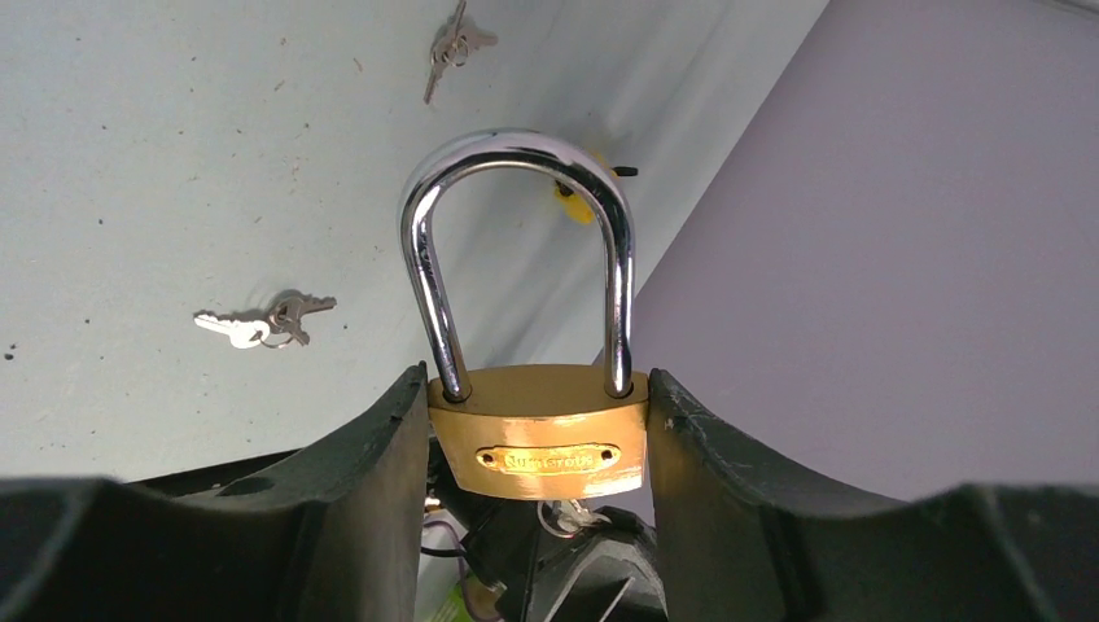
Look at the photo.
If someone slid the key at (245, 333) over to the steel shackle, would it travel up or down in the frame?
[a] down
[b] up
[b]
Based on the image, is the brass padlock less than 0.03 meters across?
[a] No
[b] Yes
[a]
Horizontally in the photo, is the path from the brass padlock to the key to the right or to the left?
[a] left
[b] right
[a]
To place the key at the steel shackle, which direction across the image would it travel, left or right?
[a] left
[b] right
[b]
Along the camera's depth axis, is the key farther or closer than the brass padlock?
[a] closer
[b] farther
[b]
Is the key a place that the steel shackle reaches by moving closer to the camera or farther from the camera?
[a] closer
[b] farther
[b]
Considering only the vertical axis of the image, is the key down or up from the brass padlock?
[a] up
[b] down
[a]
